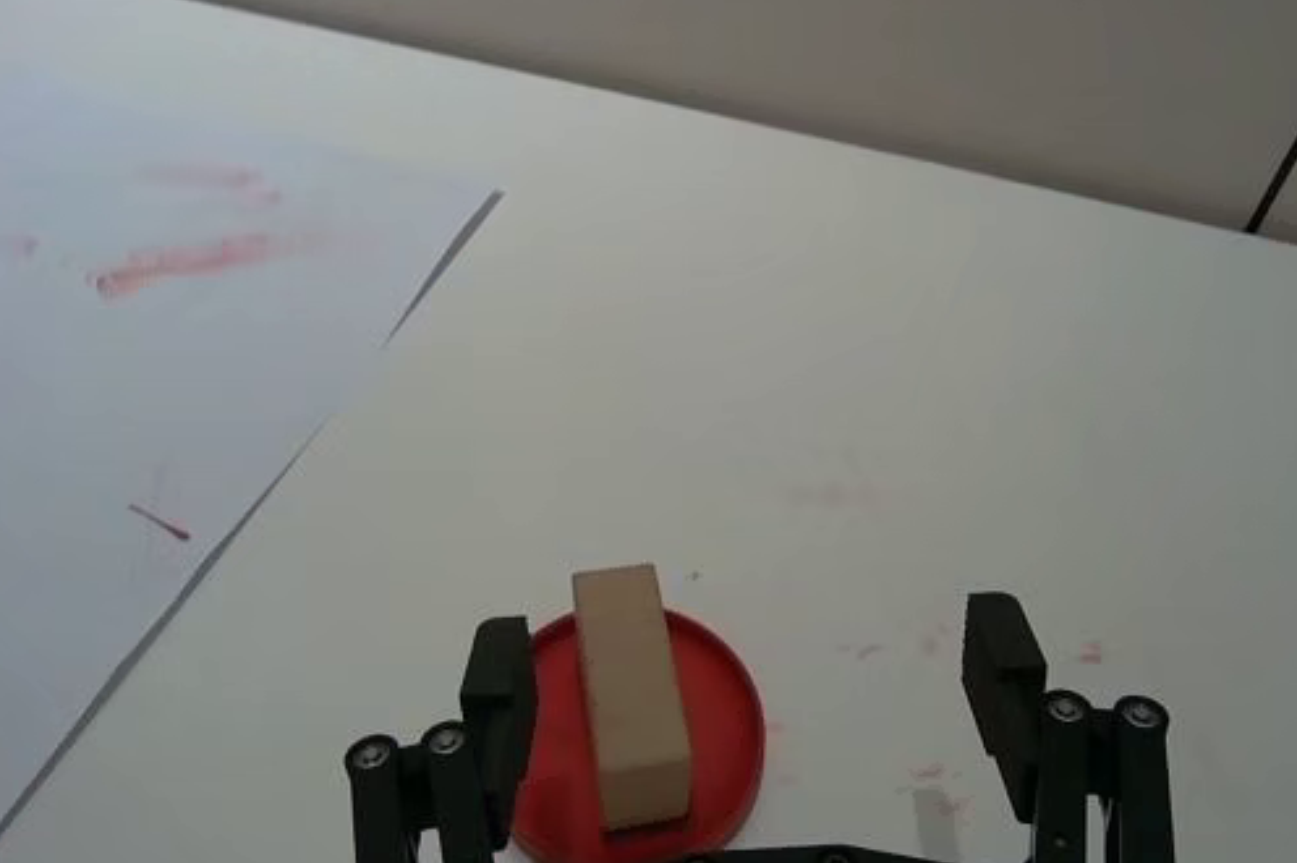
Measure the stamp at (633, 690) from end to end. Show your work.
Actual span ≈ 5.1 cm
Opposite edges: (617, 569), (651, 823)
Span in pixels = √((651 - 617)² + (823 - 569)²) = 256 px
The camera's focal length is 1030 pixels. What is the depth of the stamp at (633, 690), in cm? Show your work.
Depth = focal length · actual span / span in pixels = 1030 · 5.1 / 256 = 20.5 cm
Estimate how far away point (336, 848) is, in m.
0.214
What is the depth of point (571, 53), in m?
0.438
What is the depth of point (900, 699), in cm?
25.2
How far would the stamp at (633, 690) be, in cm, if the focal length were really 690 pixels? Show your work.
Depth = focal length · actual span / span in pixels = 690 · 5.1 / 256 = 13.7 cm
